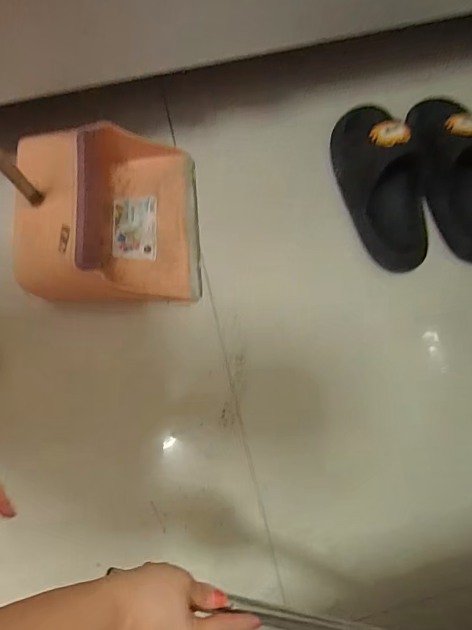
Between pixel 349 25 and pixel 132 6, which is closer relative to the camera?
pixel 132 6

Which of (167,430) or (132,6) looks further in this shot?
(167,430)

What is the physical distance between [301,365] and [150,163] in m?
0.414

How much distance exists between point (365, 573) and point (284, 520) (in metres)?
0.127

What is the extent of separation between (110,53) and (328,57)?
34.9 centimetres

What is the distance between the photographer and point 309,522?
1.939 feet

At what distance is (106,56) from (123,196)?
198mm

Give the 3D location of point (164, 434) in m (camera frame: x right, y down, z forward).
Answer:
(-0.107, 0.180, 0.617)

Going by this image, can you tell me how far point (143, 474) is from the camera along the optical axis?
1.980 feet

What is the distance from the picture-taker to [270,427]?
63.9 cm

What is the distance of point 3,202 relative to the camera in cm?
63.8

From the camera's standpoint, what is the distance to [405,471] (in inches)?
24.21

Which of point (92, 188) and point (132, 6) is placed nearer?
point (132, 6)

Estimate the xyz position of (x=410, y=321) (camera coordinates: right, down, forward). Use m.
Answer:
(0.279, 0.010, 0.657)

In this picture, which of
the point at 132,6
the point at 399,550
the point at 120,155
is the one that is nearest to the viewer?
the point at 132,6

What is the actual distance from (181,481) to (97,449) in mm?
135

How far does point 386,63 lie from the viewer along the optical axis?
70.9cm

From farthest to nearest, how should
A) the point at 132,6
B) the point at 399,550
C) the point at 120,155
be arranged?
the point at 120,155
the point at 399,550
the point at 132,6

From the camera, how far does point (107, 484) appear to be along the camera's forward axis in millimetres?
600

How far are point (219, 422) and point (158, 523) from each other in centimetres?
16.1

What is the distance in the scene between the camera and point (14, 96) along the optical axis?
0.581m

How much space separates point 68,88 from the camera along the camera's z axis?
60.1 centimetres

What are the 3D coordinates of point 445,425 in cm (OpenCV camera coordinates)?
(32.1, 16.9, 62.9)
